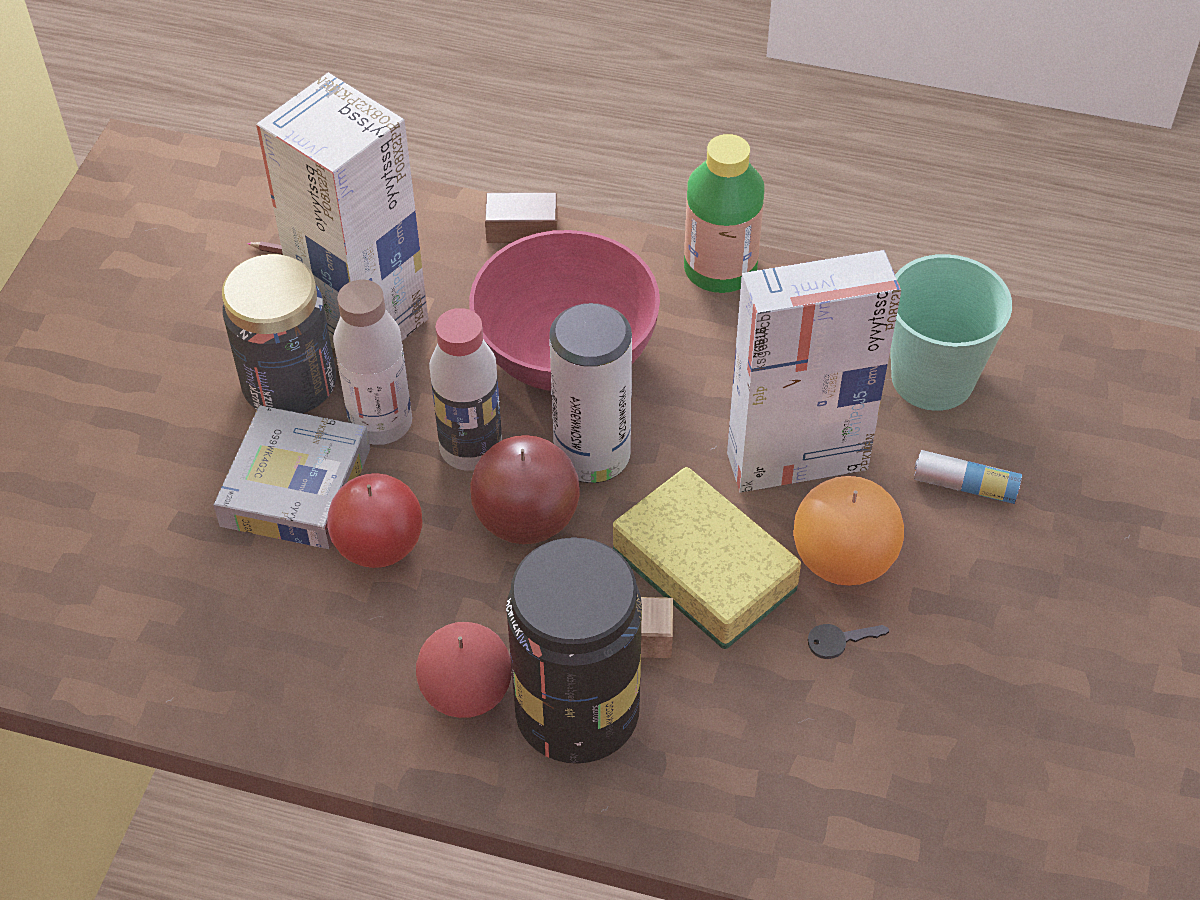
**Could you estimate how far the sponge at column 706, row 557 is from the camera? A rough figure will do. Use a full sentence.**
The sponge at column 706, row 557 has a depth from the camera of 119 centimeters.

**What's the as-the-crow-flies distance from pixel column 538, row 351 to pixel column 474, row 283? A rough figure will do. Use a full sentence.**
As the crow flies, pixel column 538, row 351 to pixel column 474, row 283 is 7 centimeters.

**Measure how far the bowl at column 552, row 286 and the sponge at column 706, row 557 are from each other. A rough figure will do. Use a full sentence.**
The sponge at column 706, row 557 lies at a distance from the bowl at column 552, row 286 of about 27 centimeters.

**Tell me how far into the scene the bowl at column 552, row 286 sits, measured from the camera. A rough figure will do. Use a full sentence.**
The bowl at column 552, row 286 sits 135 centimeters from the camera.

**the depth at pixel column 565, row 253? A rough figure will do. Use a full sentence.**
From where the picture was taken, pixel column 565, row 253 is about 134 centimeters away.

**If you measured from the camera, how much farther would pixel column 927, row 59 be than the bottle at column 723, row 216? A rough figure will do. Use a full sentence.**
The depth of pixel column 927, row 59 minus the depth of the bottle at column 723, row 216 comes out to 137 centimeters.

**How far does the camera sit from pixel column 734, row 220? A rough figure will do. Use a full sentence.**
From the lens, pixel column 734, row 220 is about 131 centimeters away.

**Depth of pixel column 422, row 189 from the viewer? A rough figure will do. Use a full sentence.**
Measured from the camera, pixel column 422, row 189 is 144 centimeters away.

